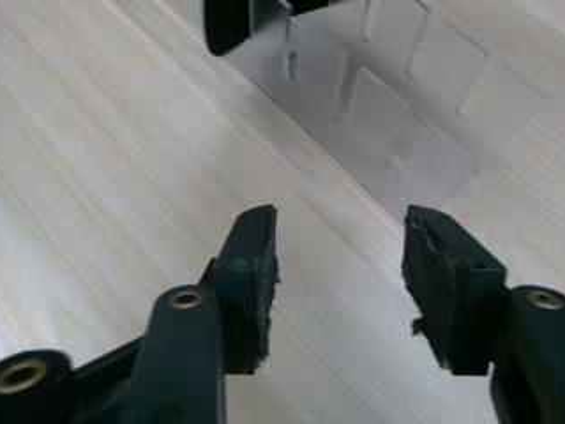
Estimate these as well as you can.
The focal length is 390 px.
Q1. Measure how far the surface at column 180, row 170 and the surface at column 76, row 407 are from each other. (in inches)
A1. about 6.3 inches

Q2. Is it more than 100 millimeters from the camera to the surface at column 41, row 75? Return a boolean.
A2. true

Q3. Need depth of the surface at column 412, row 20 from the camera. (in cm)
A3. about 21.5 centimeters

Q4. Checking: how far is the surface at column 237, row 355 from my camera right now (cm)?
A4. about 7.9 centimeters

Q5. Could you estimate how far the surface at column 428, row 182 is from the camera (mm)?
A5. about 177 millimeters

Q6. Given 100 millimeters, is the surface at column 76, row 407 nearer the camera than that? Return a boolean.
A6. true

